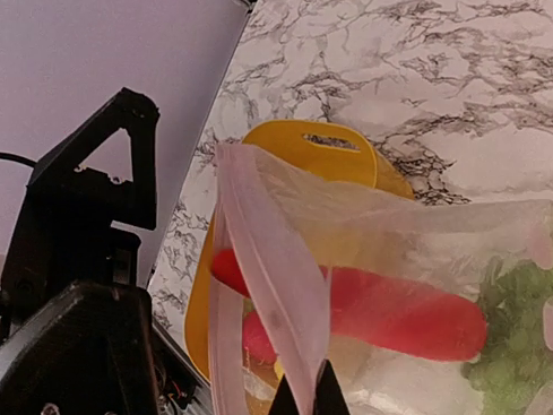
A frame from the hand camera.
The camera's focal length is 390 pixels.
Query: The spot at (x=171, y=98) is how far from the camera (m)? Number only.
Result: 0.78
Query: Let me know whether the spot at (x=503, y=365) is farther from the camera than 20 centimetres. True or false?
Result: True.
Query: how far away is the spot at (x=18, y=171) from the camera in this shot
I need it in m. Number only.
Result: 0.61
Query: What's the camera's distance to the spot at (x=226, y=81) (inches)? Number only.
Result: 29
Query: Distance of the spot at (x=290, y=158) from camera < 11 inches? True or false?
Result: False.
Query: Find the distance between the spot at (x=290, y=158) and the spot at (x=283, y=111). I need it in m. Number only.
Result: 0.13
